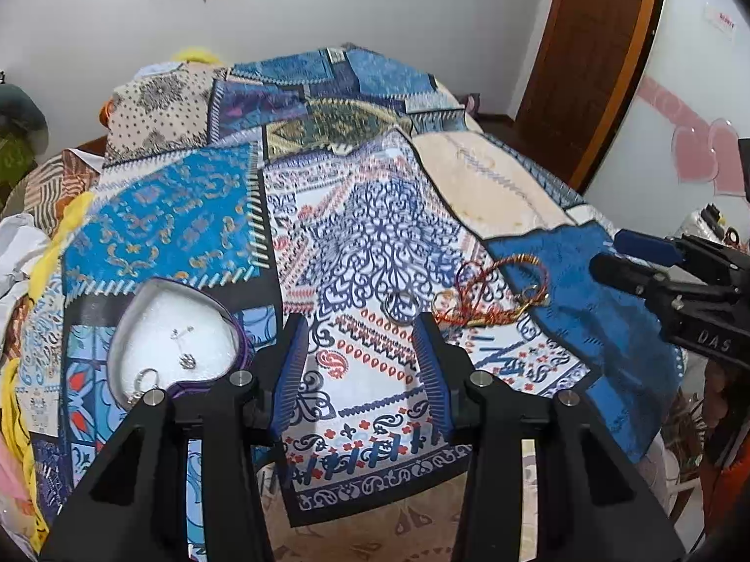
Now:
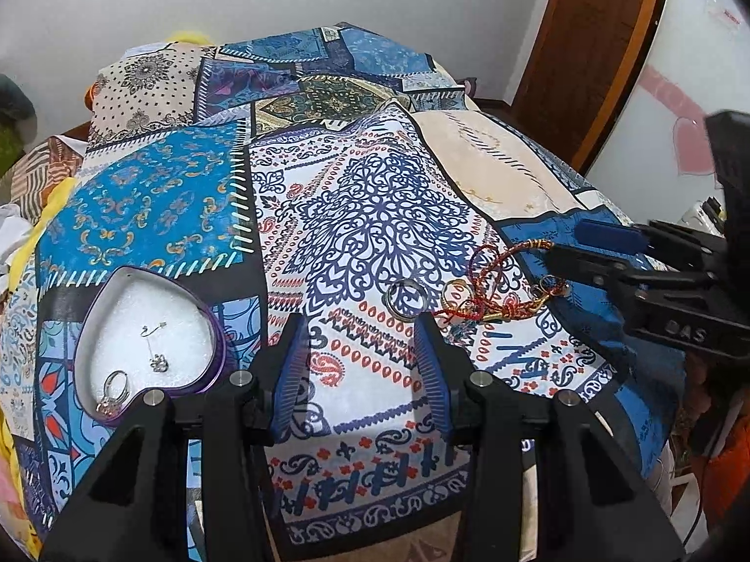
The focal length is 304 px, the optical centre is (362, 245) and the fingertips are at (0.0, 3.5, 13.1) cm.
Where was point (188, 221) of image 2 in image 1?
[209, 238]
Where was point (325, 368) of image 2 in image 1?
[332, 363]
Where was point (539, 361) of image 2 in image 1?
[516, 361]
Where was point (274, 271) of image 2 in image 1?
[288, 284]
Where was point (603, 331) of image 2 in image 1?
[579, 335]
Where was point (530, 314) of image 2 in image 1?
[511, 321]
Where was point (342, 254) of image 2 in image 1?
[347, 269]
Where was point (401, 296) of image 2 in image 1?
[397, 304]
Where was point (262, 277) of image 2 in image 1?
[277, 288]
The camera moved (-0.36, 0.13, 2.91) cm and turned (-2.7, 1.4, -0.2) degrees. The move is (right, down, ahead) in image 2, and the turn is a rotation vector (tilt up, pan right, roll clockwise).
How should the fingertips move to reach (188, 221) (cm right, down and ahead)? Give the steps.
Match in image 1: (209, 238)
Lens distortion: too large to triangulate
Estimated depth ≈ 21.1 cm
Right of the camera ≈ -13.7 cm
Down from the camera ≈ -1.9 cm
From the fingertips = (right, down, depth) - fingertips = (-13.7, -1.9, 21.1) - (0.0, 3.5, 13.1) = (-13.7, -5.4, 8.0) cm
Is that point where the fingertips would close? no
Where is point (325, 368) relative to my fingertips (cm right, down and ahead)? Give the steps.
Match in image 1: (332, 363)
Lens distortion: small
Corrected for the turn = (332, 363) rotated by (2.7, -1.4, 0.2) degrees = (325, 347)
Parallax in y = 347 - 368 = -21 px
Pixels from centre = 347 - 245 = 102 px
Depth = (focal length · move down - pixels from centre · move ahead) / parallax = (304 · 0.13 - 102 · 2.91) / (-21) = (39.52 - 296.82) / (-21) = -257.3 / (-21) = 12.3 cm
Right of the camera ≈ -1.6 cm
Down from the camera ≈ 5.3 cm
From the fingertips = (right, down, depth) - fingertips = (-1.6, 5.3, 12.3) - (0.0, 3.5, 13.1) = (-1.6, 1.8, -0.8) cm
Is that point where the fingertips would close? maybe
